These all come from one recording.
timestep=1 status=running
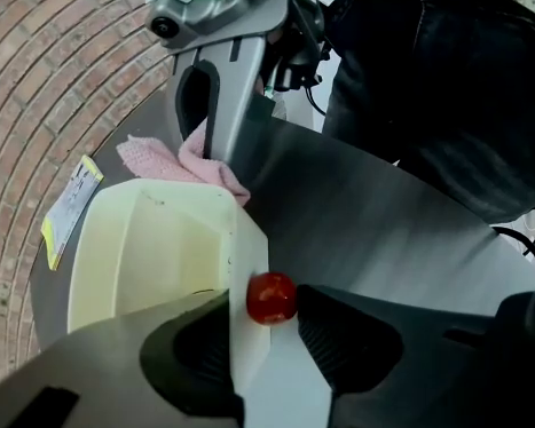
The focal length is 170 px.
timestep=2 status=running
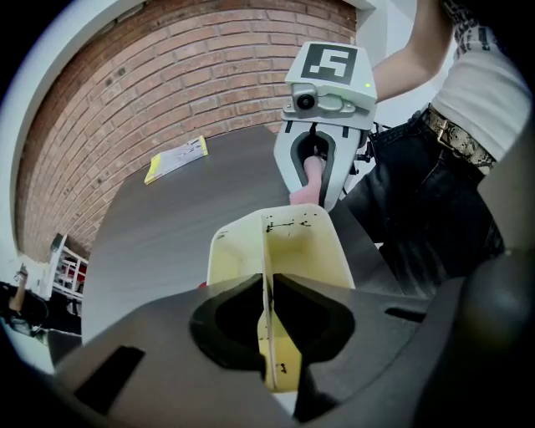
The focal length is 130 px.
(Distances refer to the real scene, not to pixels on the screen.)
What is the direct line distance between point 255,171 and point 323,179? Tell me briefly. The 3D distance between point 255,171 and point 323,179 comes to 223 millimetres.
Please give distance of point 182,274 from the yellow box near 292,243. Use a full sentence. The Euclidean distance from point 182,274 to the yellow box near 292,243 measures 197 millimetres.
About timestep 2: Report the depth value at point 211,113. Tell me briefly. Point 211,113 has a depth from the camera of 437 millimetres.
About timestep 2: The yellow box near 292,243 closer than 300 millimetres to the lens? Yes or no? Yes.
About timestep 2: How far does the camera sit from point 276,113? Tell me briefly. Point 276,113 sits 514 millimetres from the camera.
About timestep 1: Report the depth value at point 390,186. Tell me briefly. The camera depth at point 390,186 is 163 millimetres.
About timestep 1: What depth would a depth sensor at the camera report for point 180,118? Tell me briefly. The range from the camera to point 180,118 is 106 millimetres.
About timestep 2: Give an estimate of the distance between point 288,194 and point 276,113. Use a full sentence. Point 276,113 lies at a distance from point 288,194 of about 506 millimetres.
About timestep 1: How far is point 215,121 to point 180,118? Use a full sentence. The segment joining point 215,121 and point 180,118 has a length of 40 millimetres.
